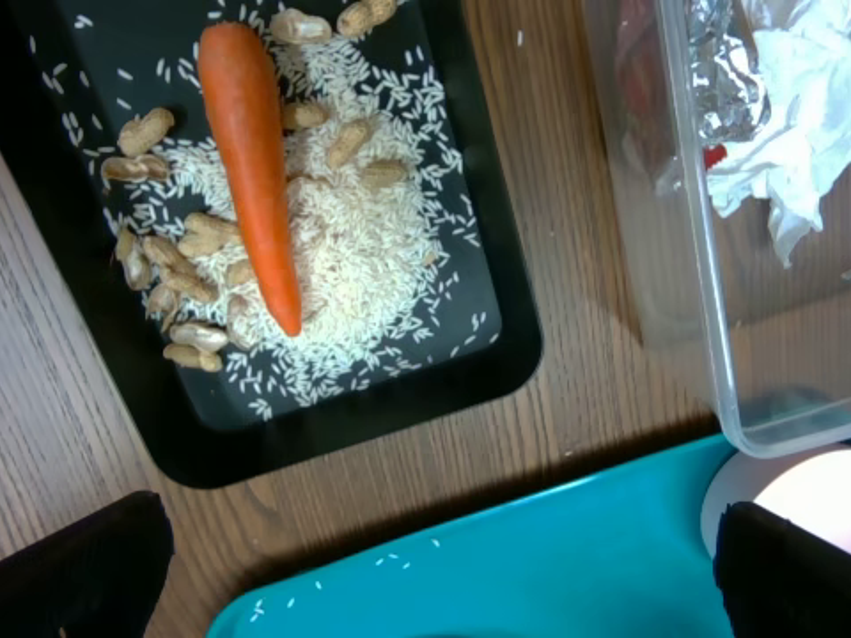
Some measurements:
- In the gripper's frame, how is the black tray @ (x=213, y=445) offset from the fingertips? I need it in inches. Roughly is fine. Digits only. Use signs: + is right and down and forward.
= [-5, 4, 6]
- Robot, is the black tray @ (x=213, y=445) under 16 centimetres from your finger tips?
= No.
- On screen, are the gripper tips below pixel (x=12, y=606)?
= No.
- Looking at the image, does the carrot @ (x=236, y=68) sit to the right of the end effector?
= No.
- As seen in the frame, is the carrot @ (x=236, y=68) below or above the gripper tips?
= Above.
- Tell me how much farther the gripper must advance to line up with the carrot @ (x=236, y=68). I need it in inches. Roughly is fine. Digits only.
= 7
